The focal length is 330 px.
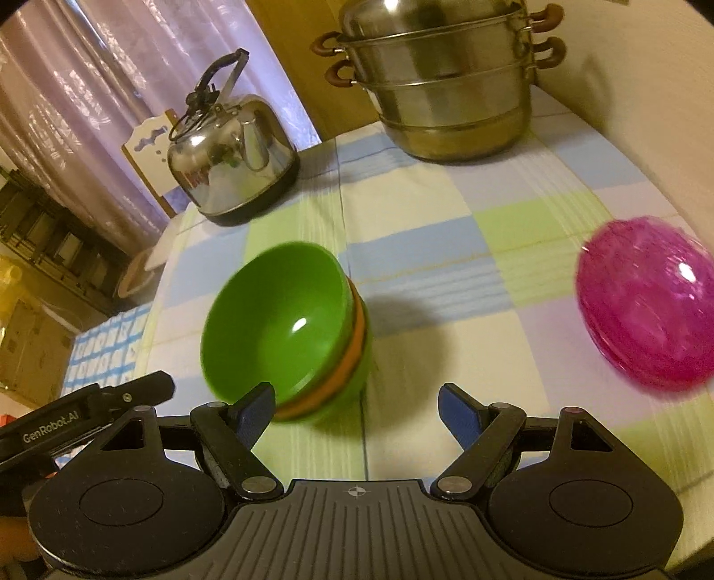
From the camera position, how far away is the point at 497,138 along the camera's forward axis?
0.401 m

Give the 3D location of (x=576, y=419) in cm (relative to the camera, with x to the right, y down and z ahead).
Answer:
(6.2, 3.0, 7.4)

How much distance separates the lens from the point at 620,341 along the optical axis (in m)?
0.214

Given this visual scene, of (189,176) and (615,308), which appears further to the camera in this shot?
(189,176)

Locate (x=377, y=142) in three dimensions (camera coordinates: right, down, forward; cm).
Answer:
(4.3, -30.8, 56.7)

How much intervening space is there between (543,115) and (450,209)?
0.308 meters

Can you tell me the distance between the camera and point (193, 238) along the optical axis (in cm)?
62.1

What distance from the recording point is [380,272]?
396 mm

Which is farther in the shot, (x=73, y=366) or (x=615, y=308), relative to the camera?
(x=73, y=366)

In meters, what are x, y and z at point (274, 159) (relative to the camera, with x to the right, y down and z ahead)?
(-0.136, -0.255, 0.521)

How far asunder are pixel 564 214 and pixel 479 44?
23.6cm

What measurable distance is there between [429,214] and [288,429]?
1.025 feet

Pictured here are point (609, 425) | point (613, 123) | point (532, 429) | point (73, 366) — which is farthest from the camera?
point (73, 366)

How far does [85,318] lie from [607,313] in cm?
229.7

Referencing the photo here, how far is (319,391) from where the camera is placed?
23.4 centimetres

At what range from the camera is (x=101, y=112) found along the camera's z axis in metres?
1.090

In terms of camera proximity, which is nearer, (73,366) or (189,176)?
(189,176)

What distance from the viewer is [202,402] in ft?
1.258

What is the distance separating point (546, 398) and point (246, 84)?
1.575 m

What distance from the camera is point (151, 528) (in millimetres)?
39

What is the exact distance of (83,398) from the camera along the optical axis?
0.124 meters

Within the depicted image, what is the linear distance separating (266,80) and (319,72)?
0.924m

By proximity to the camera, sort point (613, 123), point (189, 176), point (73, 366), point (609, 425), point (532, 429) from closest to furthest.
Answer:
point (532, 429), point (609, 425), point (613, 123), point (189, 176), point (73, 366)
